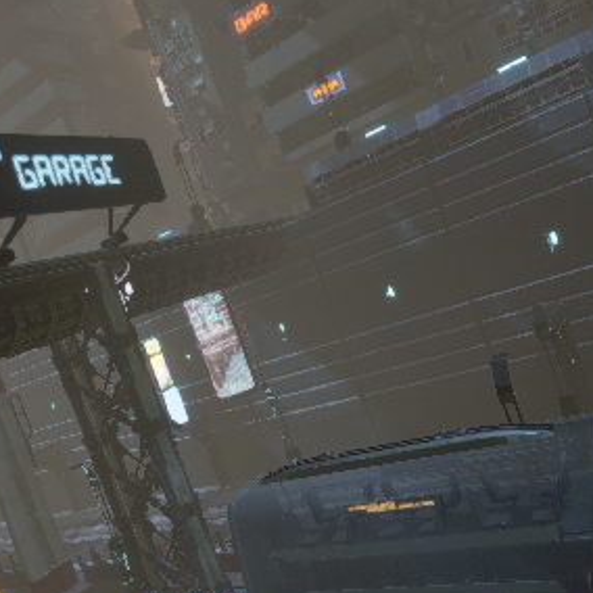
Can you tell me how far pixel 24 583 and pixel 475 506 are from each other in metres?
24.7

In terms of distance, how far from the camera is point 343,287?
31.9 m

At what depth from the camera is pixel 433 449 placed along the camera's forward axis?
13794mm

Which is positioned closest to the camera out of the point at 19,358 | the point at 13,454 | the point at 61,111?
the point at 13,454

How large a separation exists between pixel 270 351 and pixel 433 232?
9.74 metres

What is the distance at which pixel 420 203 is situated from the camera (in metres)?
29.7

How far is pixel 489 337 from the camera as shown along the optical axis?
96.7 ft

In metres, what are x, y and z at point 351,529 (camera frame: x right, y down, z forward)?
(1.10, 5.03, 14.30)

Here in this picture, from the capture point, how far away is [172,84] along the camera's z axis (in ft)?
152

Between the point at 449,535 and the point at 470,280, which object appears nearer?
the point at 449,535

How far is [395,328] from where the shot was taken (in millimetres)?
31010

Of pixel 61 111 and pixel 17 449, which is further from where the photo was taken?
pixel 61 111

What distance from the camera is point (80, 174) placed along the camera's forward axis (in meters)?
17.5

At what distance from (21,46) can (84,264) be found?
137 ft

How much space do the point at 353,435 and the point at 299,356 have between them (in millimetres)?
4646

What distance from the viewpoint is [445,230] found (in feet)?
97.1

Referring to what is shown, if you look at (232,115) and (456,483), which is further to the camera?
(232,115)

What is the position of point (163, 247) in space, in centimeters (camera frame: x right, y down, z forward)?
(-507, -176, 2467)

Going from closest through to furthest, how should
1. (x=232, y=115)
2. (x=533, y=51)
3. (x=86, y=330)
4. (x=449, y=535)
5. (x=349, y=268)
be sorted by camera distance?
(x=449, y=535) < (x=86, y=330) < (x=349, y=268) < (x=533, y=51) < (x=232, y=115)

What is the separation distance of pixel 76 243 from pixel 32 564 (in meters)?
32.0

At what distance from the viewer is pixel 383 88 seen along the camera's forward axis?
130 feet

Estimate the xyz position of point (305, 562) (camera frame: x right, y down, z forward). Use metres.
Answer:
(0.17, 7.03, 17.25)

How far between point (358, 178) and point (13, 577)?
24.7m
